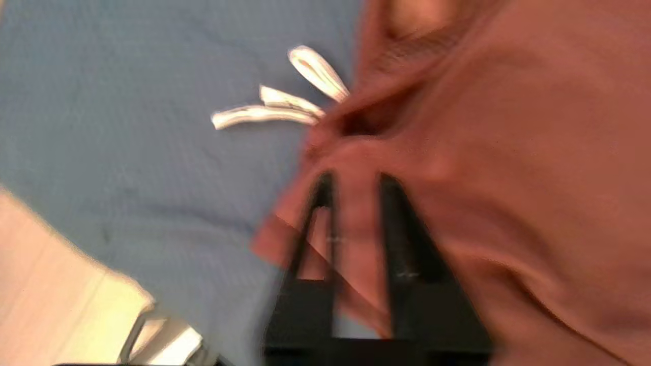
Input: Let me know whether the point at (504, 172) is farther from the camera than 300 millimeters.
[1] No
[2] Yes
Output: [1] No
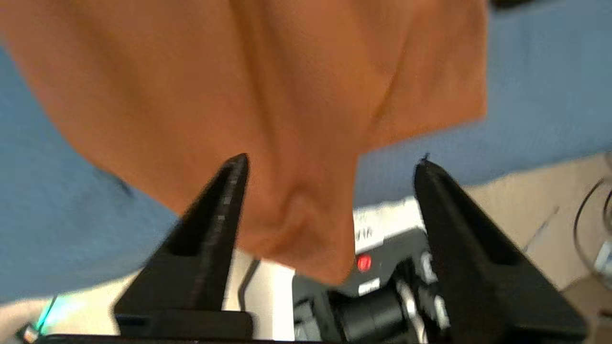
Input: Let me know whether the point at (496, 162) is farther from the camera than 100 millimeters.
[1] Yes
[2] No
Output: [1] Yes
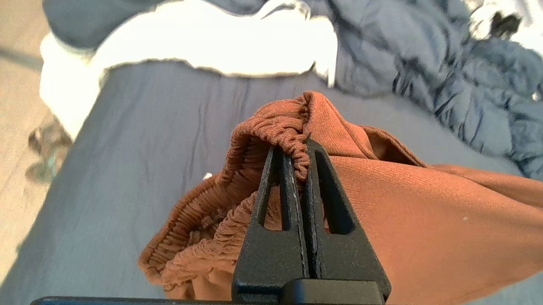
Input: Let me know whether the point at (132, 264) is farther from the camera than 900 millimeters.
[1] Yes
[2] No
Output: [2] No
